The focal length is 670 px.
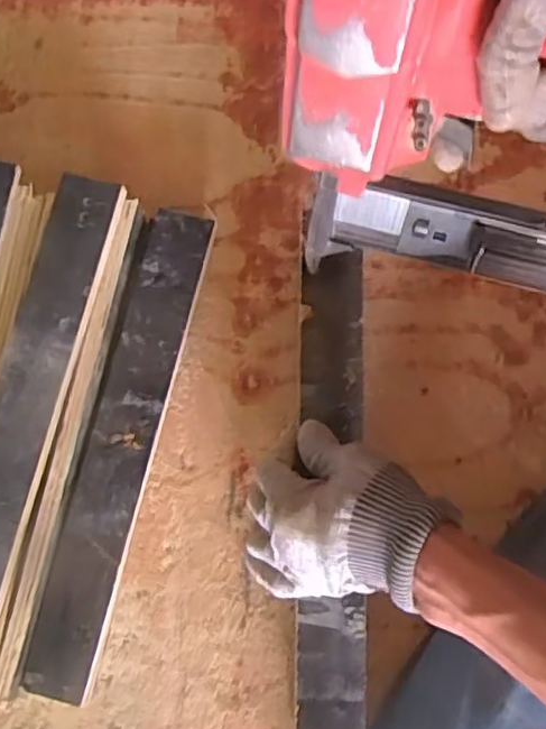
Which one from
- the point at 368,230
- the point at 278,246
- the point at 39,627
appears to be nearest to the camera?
the point at 368,230

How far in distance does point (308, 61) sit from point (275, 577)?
1.036ft

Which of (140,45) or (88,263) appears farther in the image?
(140,45)

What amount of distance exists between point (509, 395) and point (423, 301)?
105 mm

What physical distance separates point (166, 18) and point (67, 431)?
1.254 feet

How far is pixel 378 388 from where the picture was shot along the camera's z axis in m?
0.545

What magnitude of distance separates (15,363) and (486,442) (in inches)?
14.47

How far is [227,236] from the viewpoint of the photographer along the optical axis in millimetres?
565

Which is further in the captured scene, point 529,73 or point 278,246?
point 278,246

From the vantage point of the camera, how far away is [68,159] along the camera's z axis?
59.0 cm

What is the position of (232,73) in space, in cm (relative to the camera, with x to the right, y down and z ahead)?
(-3.5, -25.6, 59.1)

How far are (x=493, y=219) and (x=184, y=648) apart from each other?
0.382 m

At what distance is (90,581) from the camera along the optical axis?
1.621 ft

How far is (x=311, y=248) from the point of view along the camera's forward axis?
43.5 cm

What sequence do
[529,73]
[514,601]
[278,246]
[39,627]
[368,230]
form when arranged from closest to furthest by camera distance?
[529,73] < [514,601] < [368,230] < [39,627] < [278,246]

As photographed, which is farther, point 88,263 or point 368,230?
point 88,263

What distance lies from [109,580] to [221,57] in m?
0.448

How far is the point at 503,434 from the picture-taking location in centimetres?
53.6

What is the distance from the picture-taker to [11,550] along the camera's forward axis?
1.560ft

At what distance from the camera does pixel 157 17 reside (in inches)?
24.01

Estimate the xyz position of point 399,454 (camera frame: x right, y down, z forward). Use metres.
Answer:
(0.103, 0.073, 0.536)

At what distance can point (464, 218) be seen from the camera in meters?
0.400

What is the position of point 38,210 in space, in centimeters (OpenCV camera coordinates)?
(-17.9, -11.8, 51.8)
